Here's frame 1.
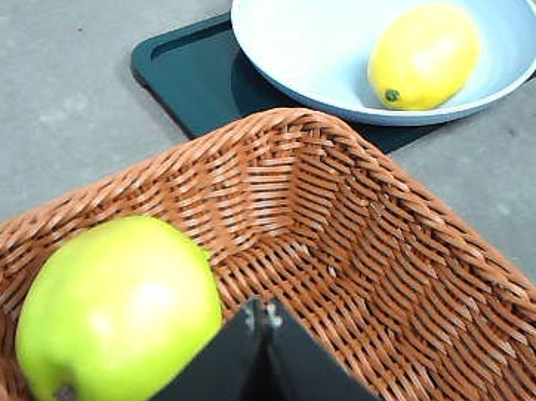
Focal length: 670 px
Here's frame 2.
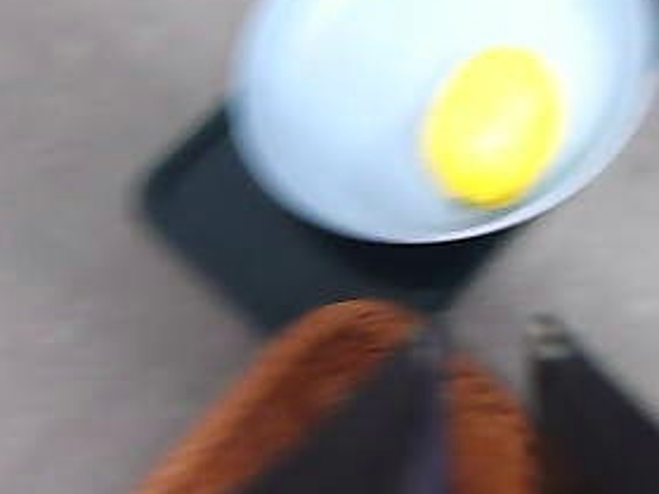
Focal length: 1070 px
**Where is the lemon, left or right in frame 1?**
Right

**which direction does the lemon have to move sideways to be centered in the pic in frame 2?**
Left

